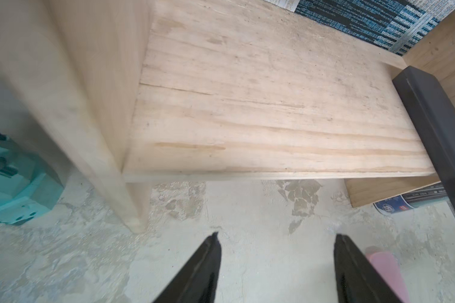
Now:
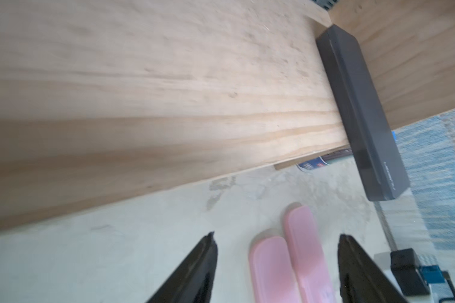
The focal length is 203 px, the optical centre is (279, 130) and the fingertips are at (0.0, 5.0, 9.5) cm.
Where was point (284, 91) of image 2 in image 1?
[368, 119]
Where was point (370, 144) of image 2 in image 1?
out of view
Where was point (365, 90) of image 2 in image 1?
[450, 120]
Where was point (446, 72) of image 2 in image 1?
out of view
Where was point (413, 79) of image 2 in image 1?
out of view
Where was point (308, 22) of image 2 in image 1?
[384, 67]
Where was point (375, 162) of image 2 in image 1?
out of view
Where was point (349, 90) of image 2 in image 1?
[431, 120]
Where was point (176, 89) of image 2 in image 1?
[296, 113]
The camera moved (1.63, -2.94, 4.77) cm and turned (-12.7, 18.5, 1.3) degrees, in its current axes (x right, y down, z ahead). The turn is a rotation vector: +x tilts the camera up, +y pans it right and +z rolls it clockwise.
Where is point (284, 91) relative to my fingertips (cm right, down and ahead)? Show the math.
Match in image 1: (368, 119)
Lens distortion: small, but non-square pixels can throw off triangulation
Depth ≈ 17.7 cm
Right of the camera ≈ 0.5 cm
Down from the camera ≈ -3.2 cm
Offset = (right, down, depth) - fingertips = (0.5, -3.2, 17.7) - (0.0, 5.0, 9.5) = (0.5, -8.2, 8.2) cm
Between the fingers? no
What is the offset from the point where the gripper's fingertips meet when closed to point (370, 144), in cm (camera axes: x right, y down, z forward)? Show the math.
Match in image 1: out of view, so can't triangulate
Depth ≈ 21.9 cm
Right of the camera = (x - centre x) · depth / focal length = (370 - 279) · 21.9 / 203 = 9.8 cm
Down from the camera = (y - centre y) · depth / focal length = (144 - 130) · 21.9 / 203 = 1.5 cm
Offset = (right, down, depth) - fingertips = (9.8, 1.5, 21.9) - (0.0, 5.0, 9.5) = (9.8, -3.5, 12.4) cm
Between the fingers? no
